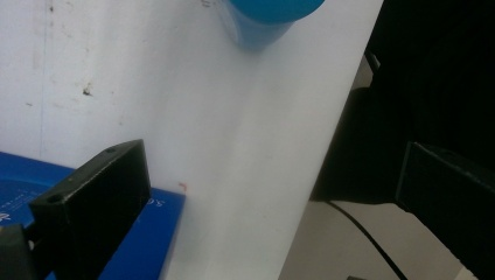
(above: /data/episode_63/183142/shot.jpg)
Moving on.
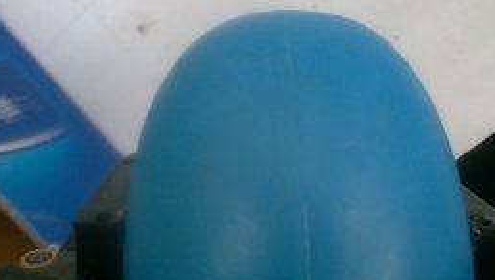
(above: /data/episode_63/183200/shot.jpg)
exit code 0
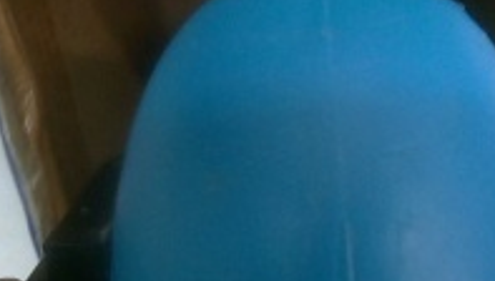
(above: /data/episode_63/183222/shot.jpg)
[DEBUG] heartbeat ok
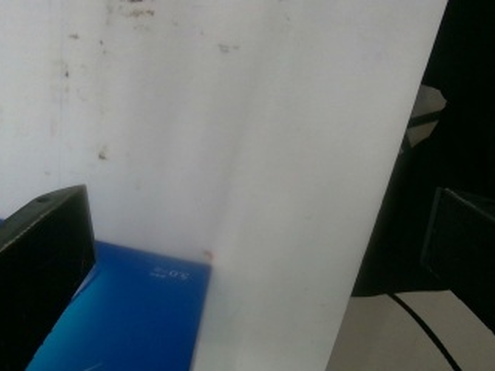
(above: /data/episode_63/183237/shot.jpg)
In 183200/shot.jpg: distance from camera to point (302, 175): 67 mm
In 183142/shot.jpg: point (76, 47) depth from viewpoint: 236 mm
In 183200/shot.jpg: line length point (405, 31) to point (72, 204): 284 mm
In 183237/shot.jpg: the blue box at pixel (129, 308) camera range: 243 mm
